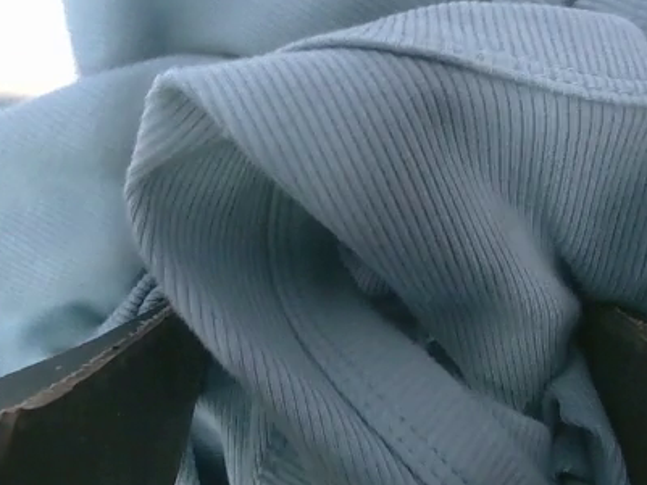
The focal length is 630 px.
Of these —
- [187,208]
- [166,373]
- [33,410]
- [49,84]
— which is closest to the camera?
[33,410]

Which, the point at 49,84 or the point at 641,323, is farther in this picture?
the point at 49,84

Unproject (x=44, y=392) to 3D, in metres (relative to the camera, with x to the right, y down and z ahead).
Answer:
(-0.039, 0.021, 0.094)

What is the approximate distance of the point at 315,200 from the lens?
9.8 centimetres

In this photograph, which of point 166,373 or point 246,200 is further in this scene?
point 166,373

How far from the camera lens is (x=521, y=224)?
0.361ft

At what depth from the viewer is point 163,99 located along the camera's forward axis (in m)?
0.099

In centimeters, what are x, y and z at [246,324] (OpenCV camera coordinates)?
(-1.3, 1.4, 10.9)

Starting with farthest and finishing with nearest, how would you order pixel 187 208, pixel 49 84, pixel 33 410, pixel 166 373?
pixel 49 84 → pixel 166 373 → pixel 187 208 → pixel 33 410

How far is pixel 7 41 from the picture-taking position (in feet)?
0.569

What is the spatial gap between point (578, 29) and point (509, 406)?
7.0 cm

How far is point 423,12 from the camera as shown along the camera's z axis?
0.101 metres

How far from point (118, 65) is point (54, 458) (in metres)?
0.095

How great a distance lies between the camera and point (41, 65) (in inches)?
6.78

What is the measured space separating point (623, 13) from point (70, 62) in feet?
0.441

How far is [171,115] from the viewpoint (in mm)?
100

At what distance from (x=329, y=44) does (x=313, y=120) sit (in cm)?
1.3

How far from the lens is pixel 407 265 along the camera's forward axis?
0.105 m

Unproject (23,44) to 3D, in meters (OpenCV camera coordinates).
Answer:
(-0.078, -0.052, 0.173)

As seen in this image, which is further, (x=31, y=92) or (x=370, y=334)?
(x=31, y=92)

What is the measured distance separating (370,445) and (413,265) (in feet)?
0.099

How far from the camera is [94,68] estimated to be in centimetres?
15.4

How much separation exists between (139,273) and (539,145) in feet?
0.304
